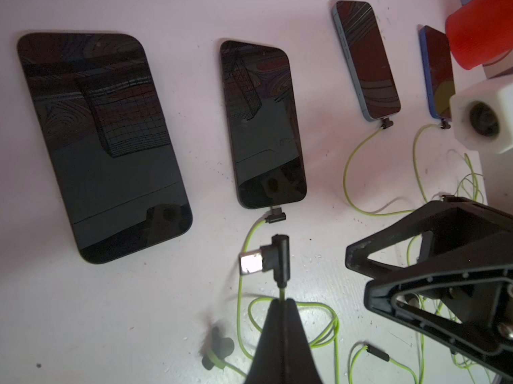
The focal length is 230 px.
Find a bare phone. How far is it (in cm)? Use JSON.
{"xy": [102, 144], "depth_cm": 15.8}
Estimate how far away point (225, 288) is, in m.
0.188
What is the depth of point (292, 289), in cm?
21.5
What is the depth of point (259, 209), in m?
0.211
